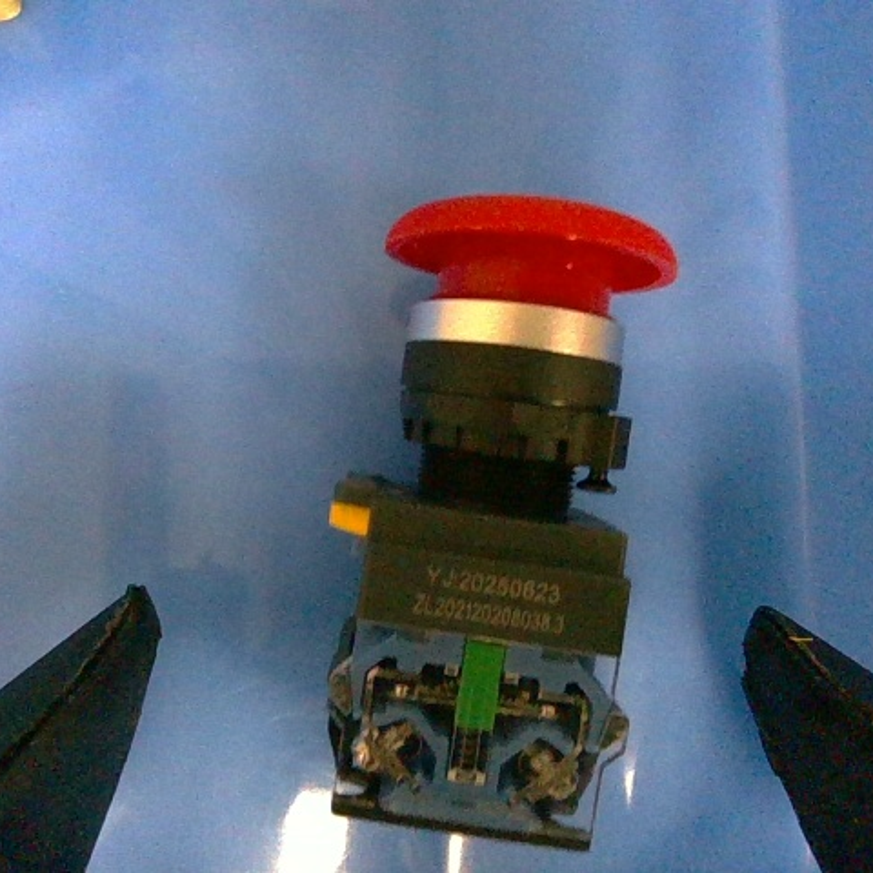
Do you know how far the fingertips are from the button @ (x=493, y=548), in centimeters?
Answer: 2.0 centimeters.
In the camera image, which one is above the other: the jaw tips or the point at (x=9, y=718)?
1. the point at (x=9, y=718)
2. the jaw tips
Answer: 2
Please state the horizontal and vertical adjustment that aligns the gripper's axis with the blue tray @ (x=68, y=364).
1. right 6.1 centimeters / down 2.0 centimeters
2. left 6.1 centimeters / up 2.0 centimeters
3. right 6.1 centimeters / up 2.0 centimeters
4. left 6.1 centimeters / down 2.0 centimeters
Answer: 2
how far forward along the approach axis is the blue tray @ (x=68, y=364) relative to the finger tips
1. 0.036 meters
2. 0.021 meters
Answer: 1
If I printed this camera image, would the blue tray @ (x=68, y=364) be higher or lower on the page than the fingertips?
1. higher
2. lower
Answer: 1
